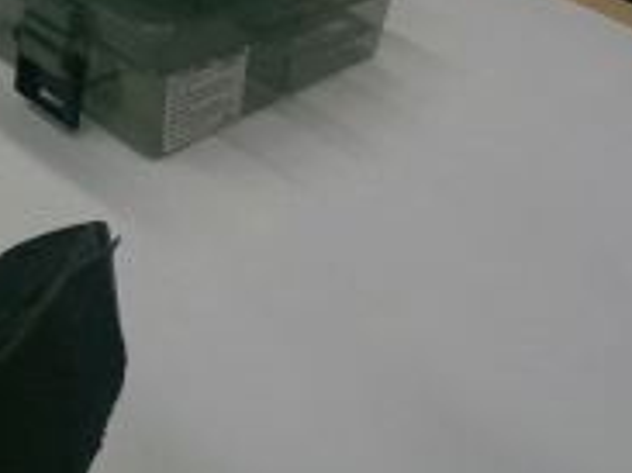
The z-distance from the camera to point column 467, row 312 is 212 mm.
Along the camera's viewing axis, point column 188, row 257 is 213 mm out.
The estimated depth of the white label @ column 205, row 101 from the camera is 239 mm.
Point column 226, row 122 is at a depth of 256 mm.
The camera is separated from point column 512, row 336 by 207 mm.
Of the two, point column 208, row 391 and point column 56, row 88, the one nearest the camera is point column 208, row 391.
